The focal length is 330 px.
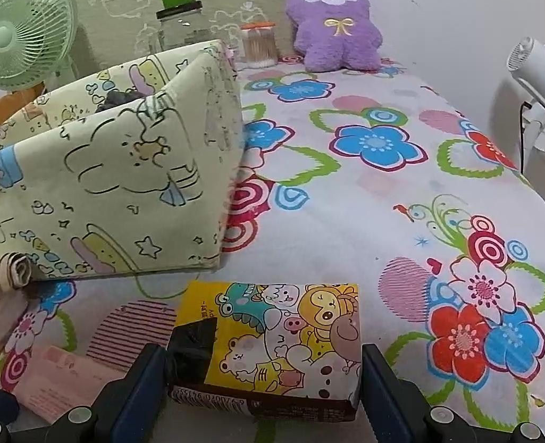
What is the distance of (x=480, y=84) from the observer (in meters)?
0.587

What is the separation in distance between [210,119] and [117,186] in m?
0.060

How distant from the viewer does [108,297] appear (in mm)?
172

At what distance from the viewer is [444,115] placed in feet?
1.021

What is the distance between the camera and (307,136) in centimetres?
28.9

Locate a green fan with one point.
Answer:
(18, 35)

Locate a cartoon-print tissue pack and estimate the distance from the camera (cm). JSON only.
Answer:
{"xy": [279, 345], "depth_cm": 10.6}

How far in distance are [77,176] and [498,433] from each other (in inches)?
7.35

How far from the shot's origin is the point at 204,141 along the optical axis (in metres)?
0.155

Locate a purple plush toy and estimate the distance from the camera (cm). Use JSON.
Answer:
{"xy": [332, 19], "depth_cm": 42.9}

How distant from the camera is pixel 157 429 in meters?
0.111

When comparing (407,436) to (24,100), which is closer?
(407,436)

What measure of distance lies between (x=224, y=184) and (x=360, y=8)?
44.0 centimetres

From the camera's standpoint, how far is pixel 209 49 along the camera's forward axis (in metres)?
0.193

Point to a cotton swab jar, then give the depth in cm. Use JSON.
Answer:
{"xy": [258, 42], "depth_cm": 49.7}

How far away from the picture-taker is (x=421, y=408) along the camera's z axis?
7.2cm

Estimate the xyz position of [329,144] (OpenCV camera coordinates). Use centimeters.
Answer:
(4.9, -6.6, 27.2)

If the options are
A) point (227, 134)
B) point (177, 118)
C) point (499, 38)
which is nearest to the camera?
point (177, 118)

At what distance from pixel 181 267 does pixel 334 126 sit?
202 mm

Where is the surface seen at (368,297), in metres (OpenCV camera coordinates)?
(0.047, 0.036, 0.151)
